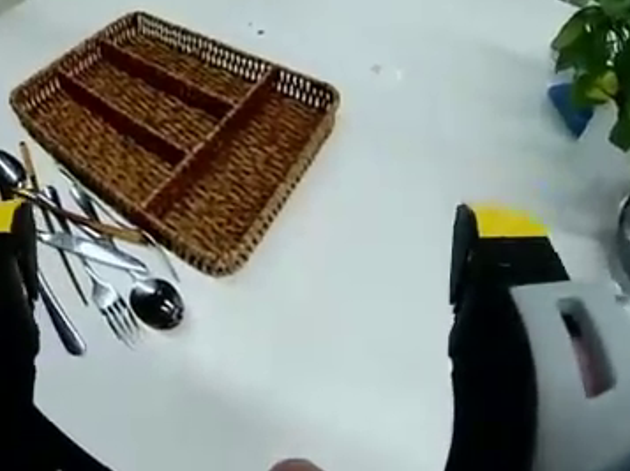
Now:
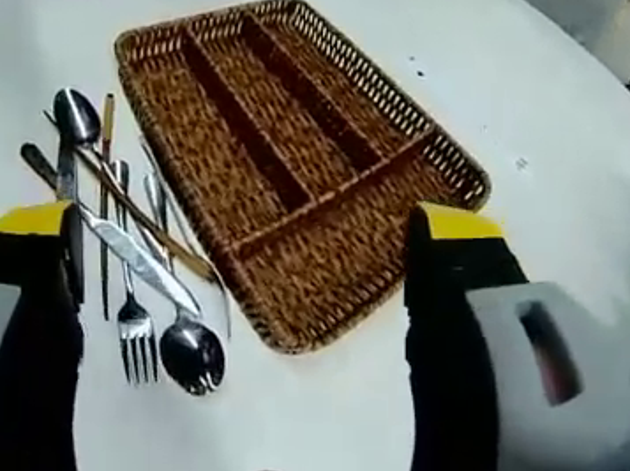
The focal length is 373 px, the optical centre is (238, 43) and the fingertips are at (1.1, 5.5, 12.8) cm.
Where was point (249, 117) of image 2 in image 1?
[127, 116]
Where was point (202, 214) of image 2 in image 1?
[118, 197]
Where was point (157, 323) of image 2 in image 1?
[121, 289]
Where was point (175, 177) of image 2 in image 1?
[90, 181]
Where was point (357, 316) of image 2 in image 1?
[265, 228]
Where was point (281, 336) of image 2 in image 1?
[212, 263]
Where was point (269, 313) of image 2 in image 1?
[197, 249]
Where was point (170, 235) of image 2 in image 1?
[103, 222]
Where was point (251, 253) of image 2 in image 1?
[164, 210]
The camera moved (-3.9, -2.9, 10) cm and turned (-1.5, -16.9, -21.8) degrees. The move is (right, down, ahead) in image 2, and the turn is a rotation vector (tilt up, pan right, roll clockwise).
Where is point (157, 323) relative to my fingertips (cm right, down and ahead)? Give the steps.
Match in image 1: (121, 289)
Lens distortion: too large to triangulate
Depth by eye ≈ 21.7 cm
Right of the camera ≈ -6.1 cm
Down from the camera ≈ 21.1 cm
From the fingertips = (right, down, depth) − fingertips = (-6.1, 21.1, 21.7) − (1.1, 5.5, 12.8) = (-7.2, 15.6, 8.9) cm
Between the fingers? no
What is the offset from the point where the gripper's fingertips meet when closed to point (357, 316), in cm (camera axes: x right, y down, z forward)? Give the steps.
Match in image 1: (265, 228)
Lens distortion: too large to triangulate
Depth by eye ≈ 20.0 cm
Right of the camera ≈ 8.3 cm
Down from the camera ≈ 19.2 cm
From the fingertips = (right, down, depth) − fingertips = (8.3, 19.2, 20.0) − (1.1, 5.5, 12.8) = (7.2, 13.7, 7.2) cm
Between the fingers? no
